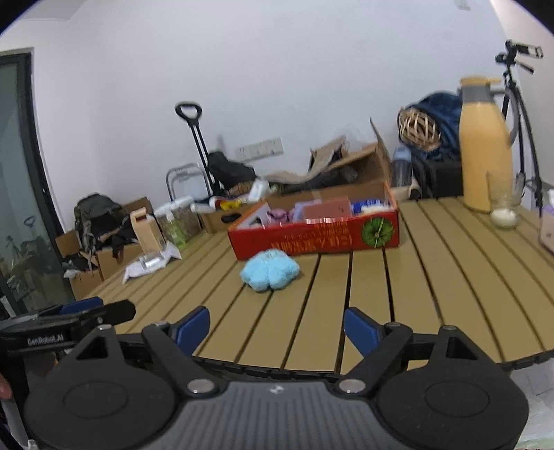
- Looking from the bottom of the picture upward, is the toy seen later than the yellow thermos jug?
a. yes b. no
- b.
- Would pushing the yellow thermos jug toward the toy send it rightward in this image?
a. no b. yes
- a.
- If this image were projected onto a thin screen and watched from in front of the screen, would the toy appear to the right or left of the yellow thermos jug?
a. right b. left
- b.
